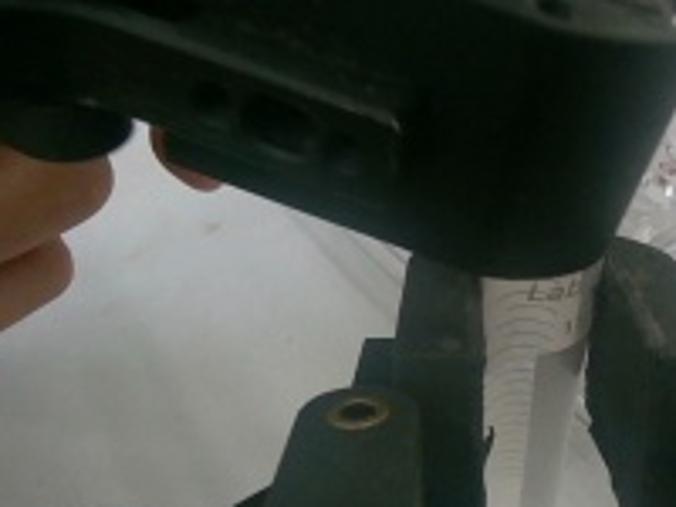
Comparing how far pixel (x=583, y=488) and pixel (x=160, y=434) are from the camera, the nearer is pixel (x=583, y=488).
Comparing pixel (x=302, y=265) and pixel (x=556, y=407), the smaller distance from the camera belongs to pixel (x=556, y=407).
Looking through the camera, pixel (x=133, y=322) is about 26 centimeters away.
Pixel (x=302, y=265) and pixel (x=583, y=488) sit about 13 centimeters from each other.
Seen from the camera, of pixel (x=79, y=245) and pixel (x=1, y=451) the further one is pixel (x=79, y=245).
